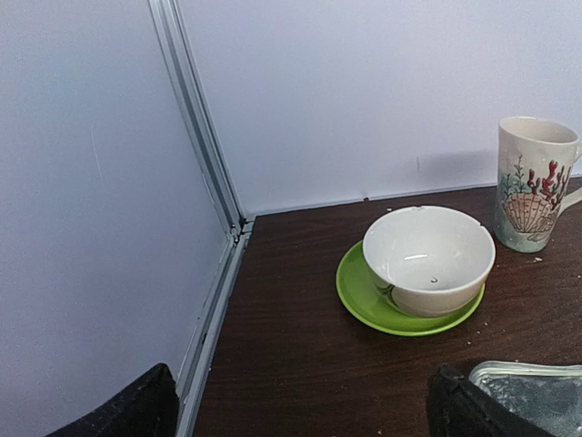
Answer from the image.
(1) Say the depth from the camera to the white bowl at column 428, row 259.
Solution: roughly 0.292 m
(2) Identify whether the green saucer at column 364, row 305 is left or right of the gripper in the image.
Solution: right
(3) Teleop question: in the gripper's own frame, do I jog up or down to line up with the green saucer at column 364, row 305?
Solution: down
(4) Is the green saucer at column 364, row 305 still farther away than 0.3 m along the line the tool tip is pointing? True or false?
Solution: false
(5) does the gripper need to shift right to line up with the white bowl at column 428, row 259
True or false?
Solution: true
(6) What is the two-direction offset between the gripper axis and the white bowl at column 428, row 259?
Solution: 0.130 m right and 0.064 m down
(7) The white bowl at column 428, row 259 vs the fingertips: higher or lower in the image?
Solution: higher
